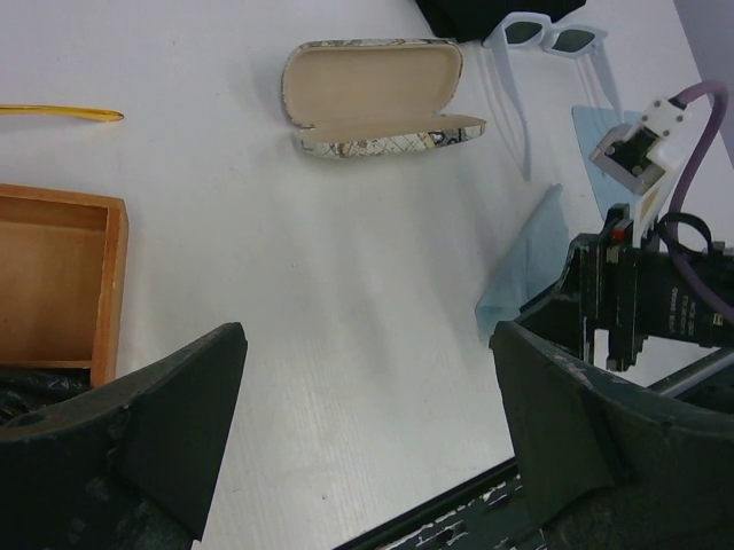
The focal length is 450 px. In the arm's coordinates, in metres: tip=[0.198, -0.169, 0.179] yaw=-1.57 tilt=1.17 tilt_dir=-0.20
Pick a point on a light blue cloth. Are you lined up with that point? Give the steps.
Light blue cloth: pixel (531, 266)
Going straight down, the gripper lands at: (262, 361)
Error right in the image ~ 0.241 m
Error up in the image ~ 0.090 m
Image right, in the arm's axes = (cos(yaw), sin(yaw)) = (cos(-1.57), sin(-1.57)) = (0.001, -1.000)
Image up, in the arm's axes = (-sin(yaw), cos(yaw)) = (1.000, 0.001)
Move = error right * image right + error up * image up = 0.241 * (0.001, -1.000) + 0.090 * (1.000, 0.001) = (0.090, -0.241) m
Goal = tip + move = (0.198, -0.169) + (0.090, -0.241) = (0.288, -0.410) m
Length of the move = sqrt(0.090**2 + (-0.241)**2) = 0.257 m
Lined up (within 0.02 m)? 0.257 >= 0.02, so no
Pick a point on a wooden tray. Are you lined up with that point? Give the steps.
Wooden tray: pixel (62, 240)
Going straight down, the gripper lands at: (262, 361)
Error right in the image ~ -0.122 m
Error up in the image ~ 0.068 m
Image right, in the arm's axes = (cos(yaw), sin(yaw)) = (cos(-1.57), sin(-1.57)) = (0.001, -1.000)
Image up, in the arm's axes = (-sin(yaw), cos(yaw)) = (1.000, 0.001)
Move = error right * image right + error up * image up = -0.122 * (0.001, -1.000) + 0.068 * (1.000, 0.001) = (0.068, 0.122) m
Goal = tip + move = (0.198, -0.169) + (0.068, 0.122) = (0.266, -0.047) m
Length of the move = sqrt(0.068**2 + 0.122**2) = 0.140 m
Lined up (within 0.02 m)? 0.140 >= 0.02, so no
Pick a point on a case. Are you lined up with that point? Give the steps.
Case: pixel (365, 97)
Going straight down, the gripper lands at: (262, 361)
Error right in the image ~ 0.066 m
Error up in the image ~ 0.206 m
Image right, in the arm's axes = (cos(yaw), sin(yaw)) = (cos(-1.57), sin(-1.57)) = (0.001, -1.000)
Image up, in the arm's axes = (-sin(yaw), cos(yaw)) = (1.000, 0.001)
Move = error right * image right + error up * image up = 0.066 * (0.001, -1.000) + 0.206 * (1.000, 0.001) = (0.206, -0.066) m
Goal = tip + move = (0.198, -0.169) + (0.206, -0.066) = (0.404, -0.235) m
Length of the move = sqrt(0.206**2 + (-0.066)**2) = 0.216 m
Lined up (within 0.02 m)? 0.216 >= 0.02, so no
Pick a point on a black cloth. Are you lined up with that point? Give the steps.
Black cloth: pixel (462, 20)
Going straight down, the gripper lands at: (262, 361)
Error right in the image ~ 0.161 m
Error up in the image ~ 0.312 m
Image right, in the arm's axes = (cos(yaw), sin(yaw)) = (cos(-1.57), sin(-1.57)) = (0.001, -1.000)
Image up, in the arm's axes = (-sin(yaw), cos(yaw)) = (1.000, 0.001)
Move = error right * image right + error up * image up = 0.161 * (0.001, -1.000) + 0.312 * (1.000, 0.001) = (0.312, -0.161) m
Goal = tip + move = (0.198, -0.169) + (0.312, -0.161) = (0.510, -0.330) m
Length of the move = sqrt(0.312**2 + (-0.161)**2) = 0.351 m
Lined up (within 0.02 m)? 0.351 >= 0.02, so no
